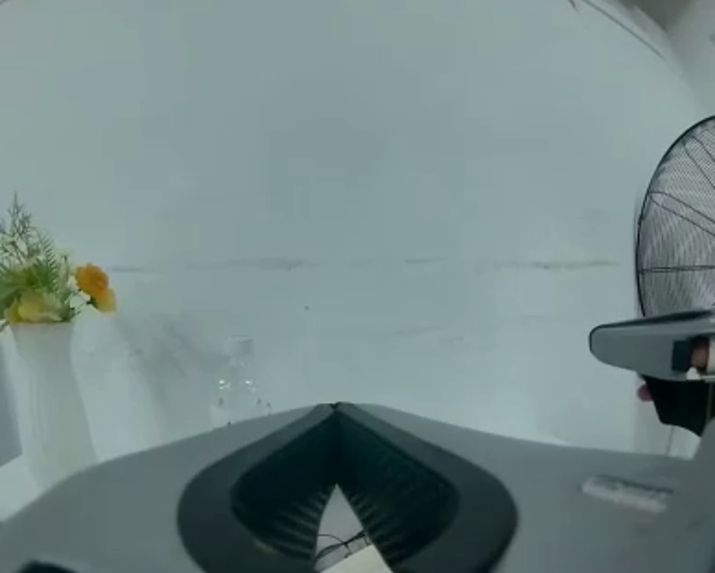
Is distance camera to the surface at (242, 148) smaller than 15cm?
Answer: No
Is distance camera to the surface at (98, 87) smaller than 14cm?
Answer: No
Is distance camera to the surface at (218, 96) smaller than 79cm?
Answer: Yes
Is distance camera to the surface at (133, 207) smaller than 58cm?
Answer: Yes
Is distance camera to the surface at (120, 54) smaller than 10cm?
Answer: No
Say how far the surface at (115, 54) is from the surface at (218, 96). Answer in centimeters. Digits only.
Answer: 29.8
